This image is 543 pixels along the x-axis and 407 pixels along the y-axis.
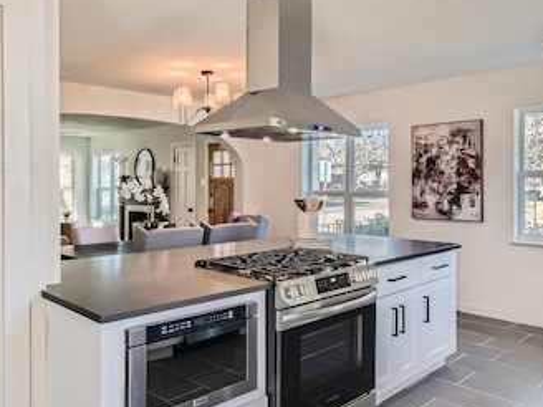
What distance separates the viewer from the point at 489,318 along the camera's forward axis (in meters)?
4.67

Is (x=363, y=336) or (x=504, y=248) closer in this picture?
(x=363, y=336)

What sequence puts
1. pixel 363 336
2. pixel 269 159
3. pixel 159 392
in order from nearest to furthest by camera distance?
pixel 159 392, pixel 363 336, pixel 269 159

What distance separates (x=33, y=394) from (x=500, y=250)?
415 centimetres

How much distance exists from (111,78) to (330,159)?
9.23 feet

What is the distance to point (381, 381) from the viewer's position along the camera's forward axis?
9.01 ft

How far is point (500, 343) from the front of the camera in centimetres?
395

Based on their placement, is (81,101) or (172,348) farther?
(81,101)

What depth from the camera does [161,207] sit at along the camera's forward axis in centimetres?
823

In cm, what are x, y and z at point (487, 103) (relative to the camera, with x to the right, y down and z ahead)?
(213, -99, 458)

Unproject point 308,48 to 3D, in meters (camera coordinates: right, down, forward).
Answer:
(0.22, -0.92, 2.73)

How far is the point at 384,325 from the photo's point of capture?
276cm

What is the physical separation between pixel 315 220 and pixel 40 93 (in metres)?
1.88

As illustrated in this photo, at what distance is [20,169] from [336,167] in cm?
456

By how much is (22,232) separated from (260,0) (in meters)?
1.69

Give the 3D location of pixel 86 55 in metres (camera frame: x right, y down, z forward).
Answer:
(-1.62, -1.31, 4.10)

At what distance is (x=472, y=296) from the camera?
190 inches

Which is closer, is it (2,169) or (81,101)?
(2,169)

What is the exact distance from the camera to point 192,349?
1842 mm

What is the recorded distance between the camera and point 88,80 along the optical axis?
517 centimetres

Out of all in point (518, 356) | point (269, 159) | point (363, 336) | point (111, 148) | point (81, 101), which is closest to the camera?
point (363, 336)

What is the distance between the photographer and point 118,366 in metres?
1.67

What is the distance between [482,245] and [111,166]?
26.9 feet
